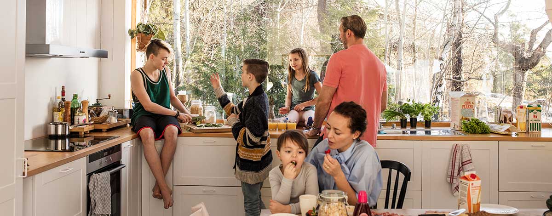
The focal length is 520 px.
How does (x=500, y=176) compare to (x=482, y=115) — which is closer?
(x=500, y=176)

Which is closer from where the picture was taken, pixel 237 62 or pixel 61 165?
pixel 61 165

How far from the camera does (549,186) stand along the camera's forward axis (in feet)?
12.3

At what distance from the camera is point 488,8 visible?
440 cm

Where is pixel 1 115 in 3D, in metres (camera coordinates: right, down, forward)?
(-1.07, 0.03, 2.04)

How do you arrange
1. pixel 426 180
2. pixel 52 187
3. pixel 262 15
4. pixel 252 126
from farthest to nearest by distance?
pixel 262 15
pixel 426 180
pixel 252 126
pixel 52 187

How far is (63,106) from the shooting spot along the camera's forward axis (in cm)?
348

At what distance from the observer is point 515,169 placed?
3723 millimetres

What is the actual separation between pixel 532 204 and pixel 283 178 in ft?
7.99

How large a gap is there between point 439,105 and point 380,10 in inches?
38.0

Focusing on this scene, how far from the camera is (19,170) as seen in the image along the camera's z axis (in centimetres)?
216

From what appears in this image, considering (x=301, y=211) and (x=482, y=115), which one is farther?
(x=482, y=115)

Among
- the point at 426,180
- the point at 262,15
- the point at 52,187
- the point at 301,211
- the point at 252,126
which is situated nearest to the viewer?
the point at 301,211

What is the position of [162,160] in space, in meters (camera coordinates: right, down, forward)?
(-0.81, 0.37, 3.70)

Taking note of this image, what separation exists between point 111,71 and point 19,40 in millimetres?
2119

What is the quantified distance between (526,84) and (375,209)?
3065 mm

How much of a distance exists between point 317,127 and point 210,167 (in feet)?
2.80

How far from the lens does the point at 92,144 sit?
3020mm

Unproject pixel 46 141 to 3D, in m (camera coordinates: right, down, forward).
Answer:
(-1.38, 0.20, 3.12)

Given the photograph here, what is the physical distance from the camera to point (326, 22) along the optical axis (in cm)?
442

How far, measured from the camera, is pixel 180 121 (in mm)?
3928

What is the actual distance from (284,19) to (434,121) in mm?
1557

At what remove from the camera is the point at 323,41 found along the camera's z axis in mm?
4422
